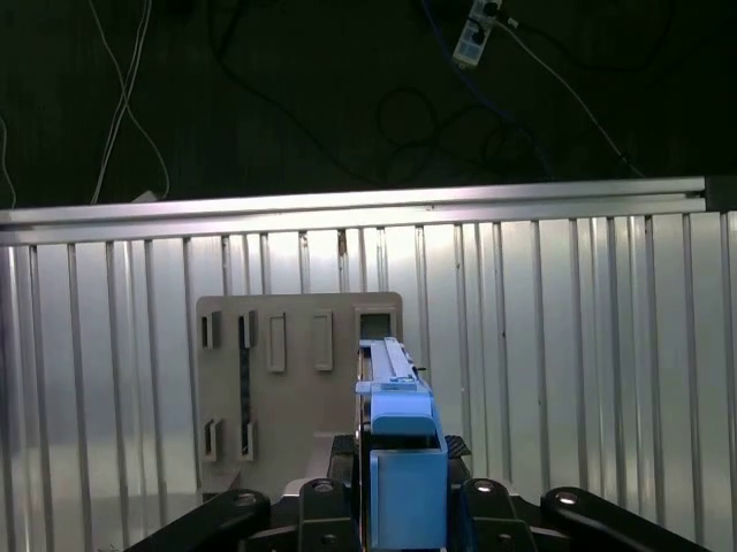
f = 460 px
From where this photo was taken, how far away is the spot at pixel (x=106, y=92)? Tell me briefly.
Its depth is about 132 cm.
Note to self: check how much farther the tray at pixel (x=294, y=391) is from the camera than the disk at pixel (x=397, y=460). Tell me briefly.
Around 34 cm, I think.
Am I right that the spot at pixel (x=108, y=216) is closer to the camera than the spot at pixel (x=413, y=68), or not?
yes
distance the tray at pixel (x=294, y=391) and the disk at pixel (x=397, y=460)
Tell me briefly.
Just about 36 cm.
